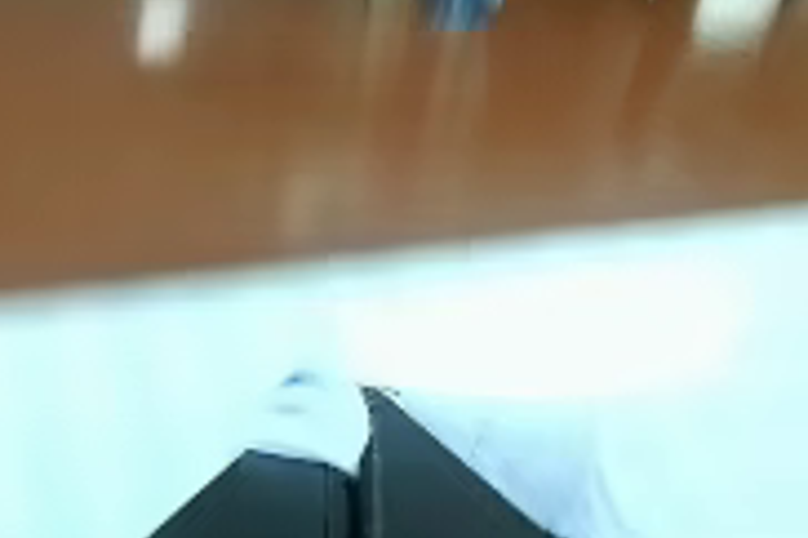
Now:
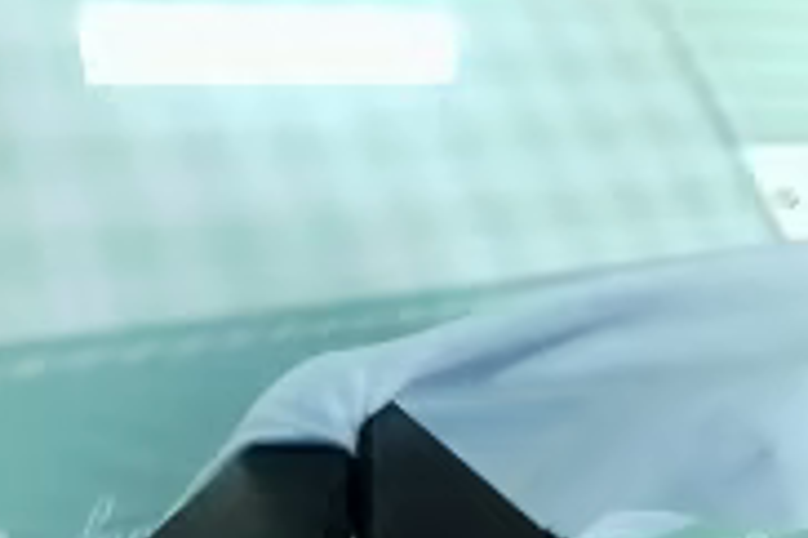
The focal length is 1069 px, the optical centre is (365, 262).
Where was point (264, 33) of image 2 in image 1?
[499, 343]
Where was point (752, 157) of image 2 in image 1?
out of view
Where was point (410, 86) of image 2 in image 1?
[646, 370]
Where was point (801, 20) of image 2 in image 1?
out of view
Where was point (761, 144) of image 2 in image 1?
out of view
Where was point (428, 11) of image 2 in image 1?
[653, 296]
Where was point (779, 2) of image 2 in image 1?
out of view
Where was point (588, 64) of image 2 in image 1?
out of view
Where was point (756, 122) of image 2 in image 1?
out of view
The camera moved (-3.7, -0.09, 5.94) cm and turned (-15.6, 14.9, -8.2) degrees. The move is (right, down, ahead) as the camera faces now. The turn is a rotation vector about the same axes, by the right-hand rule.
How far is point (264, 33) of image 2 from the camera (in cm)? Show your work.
In image 1: (499, 343)
Lens distortion: small
With the camera's turn undone = (499, 343) rotated by (15.6, -14.9, 8.2) degrees = (227, 47)
Disparity in x = 227 - 264 = -37 px
Pixels from centre = 227 - 365 = -138 px
Depth = (focal length · move right - pixels from centre · move ahead) / disparity = (1069 · (-3.7) - (-138) · 5.94) / (-37) = (-3955.3 - (-819.72)) / (-37) = -3135.58 / (-37) = 84.7 cm
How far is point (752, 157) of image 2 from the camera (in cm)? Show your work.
In image 1: out of view, so can't triangulate
Depth ≈ 101.8 cm
